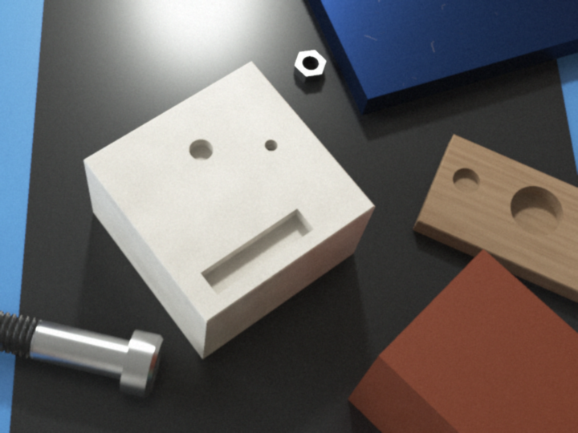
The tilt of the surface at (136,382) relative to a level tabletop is 51°.
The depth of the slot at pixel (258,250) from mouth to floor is 0.2 inches.
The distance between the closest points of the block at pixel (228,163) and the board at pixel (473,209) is 1.2 inches.
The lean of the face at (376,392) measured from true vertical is 0°.
